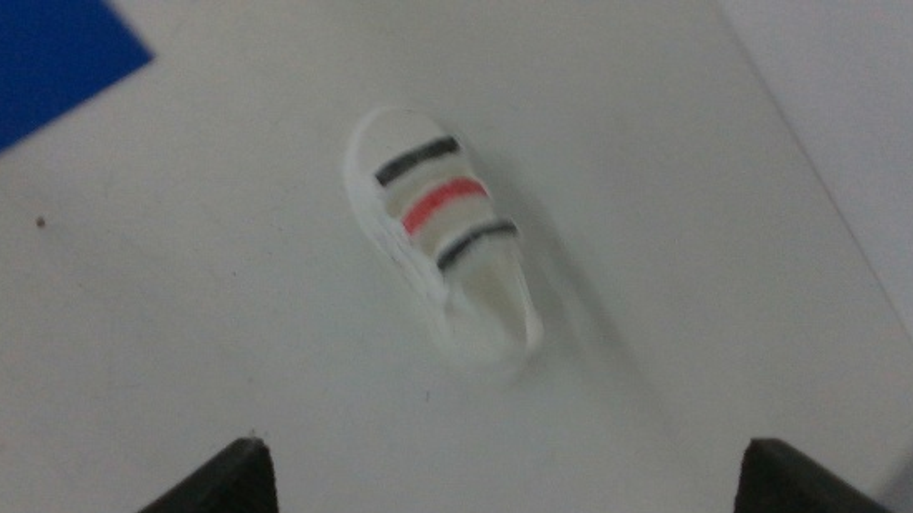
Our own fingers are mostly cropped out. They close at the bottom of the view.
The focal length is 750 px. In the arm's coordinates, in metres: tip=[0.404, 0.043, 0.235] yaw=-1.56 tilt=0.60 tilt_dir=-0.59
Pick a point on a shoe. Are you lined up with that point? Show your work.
Shoe: pixel (440, 233)
Where the gripper would land if lowered straight down: (296, 441)
Offset right in the image ≈ 0.050 m
Offset up in the image ≈ 0.085 m
Image right, in the arm's axes = (cos(yaw), sin(yaw)) = (cos(-1.56), sin(-1.56)) = (0.011, -1.000)
Image up, in the arm's axes = (-sin(yaw), cos(yaw)) = (1.000, 0.011)
Move = offset right × image right + offset up × image up = 0.050 × (0.011, -1.000) + 0.085 × (1.000, 0.011) = (0.086, -0.049) m
New position = tip + move = (0.404, 0.043) + (0.086, -0.049) = (0.490, -0.006) m
Distance to move = √(0.086² + (-0.049)²) = 0.099 m
Lined up (within 0.02 m)? 0.099 ≥ 0.02, so no
